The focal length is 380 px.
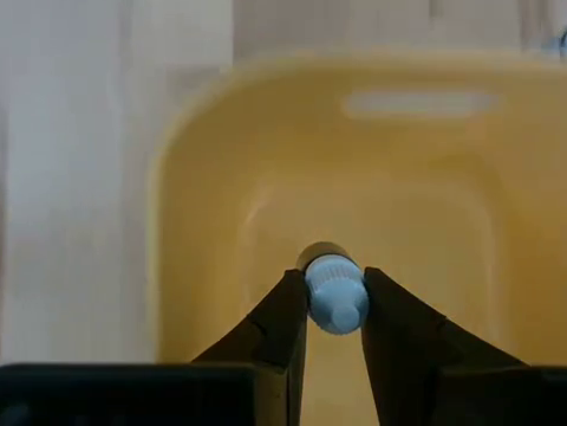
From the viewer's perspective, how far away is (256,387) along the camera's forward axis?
0.114ft

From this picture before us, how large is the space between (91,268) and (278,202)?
8.1 centimetres

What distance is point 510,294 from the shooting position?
16.4 cm

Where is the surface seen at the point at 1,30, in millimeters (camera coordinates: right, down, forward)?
(-120, -78, 168)

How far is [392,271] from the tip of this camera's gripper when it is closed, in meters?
0.06

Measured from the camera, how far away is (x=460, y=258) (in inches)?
6.50

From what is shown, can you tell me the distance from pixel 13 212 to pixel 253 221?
3.84 inches

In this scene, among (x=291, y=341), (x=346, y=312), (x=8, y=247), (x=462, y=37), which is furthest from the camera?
(x=462, y=37)

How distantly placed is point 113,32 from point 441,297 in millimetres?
184

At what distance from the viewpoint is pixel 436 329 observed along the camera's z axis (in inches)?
2.62

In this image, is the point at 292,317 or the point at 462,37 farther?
the point at 462,37

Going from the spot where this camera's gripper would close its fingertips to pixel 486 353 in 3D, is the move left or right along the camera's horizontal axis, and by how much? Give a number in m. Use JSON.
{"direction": "right", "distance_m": 0.018}

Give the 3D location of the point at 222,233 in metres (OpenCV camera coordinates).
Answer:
(-0.025, 0.009, 0.159)

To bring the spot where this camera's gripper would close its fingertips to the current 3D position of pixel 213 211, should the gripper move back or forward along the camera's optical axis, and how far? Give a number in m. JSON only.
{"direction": "forward", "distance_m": 0.049}

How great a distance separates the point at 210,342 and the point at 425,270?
0.10 metres

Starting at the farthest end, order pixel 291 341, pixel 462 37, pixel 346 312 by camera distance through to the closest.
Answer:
pixel 462 37 → pixel 346 312 → pixel 291 341

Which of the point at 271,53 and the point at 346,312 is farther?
the point at 271,53

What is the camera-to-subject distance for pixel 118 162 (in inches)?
6.48

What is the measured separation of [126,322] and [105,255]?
0.095ft

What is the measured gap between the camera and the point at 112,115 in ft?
0.55

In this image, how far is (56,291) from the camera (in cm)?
15.7

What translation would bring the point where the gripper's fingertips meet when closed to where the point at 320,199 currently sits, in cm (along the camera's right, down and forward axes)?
(0.1, -2.6, 5.5)

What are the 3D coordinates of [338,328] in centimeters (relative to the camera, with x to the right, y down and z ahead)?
(1.3, 2.7, 8.8)

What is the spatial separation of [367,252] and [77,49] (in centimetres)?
15.3

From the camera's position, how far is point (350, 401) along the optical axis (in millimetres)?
156

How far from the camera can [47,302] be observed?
0.16 metres

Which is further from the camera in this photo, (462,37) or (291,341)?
(462,37)
